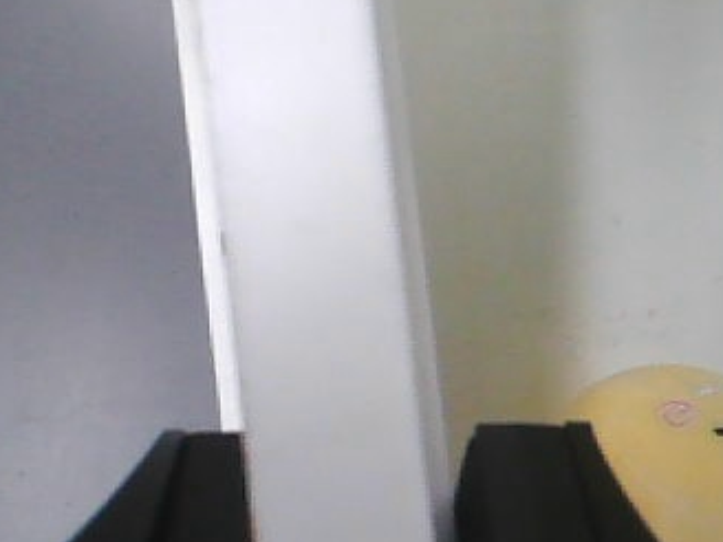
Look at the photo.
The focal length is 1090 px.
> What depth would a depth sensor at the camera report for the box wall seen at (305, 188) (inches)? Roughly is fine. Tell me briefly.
It's about 3 inches away.
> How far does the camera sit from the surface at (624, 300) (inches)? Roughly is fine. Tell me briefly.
Depth: 12 inches.
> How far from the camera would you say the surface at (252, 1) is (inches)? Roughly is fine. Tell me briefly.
The surface at (252, 1) sits about 3 inches away.
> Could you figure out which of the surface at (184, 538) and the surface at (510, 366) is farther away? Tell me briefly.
The surface at (510, 366) is farther.
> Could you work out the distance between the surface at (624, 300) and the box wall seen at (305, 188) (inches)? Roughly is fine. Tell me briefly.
About 10 inches, straight-line.
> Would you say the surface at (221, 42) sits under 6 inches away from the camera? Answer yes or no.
Yes.
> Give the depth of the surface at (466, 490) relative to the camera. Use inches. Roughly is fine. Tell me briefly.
4 inches or so.
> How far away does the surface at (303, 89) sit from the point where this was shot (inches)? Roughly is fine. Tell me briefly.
About 3 inches from the camera.
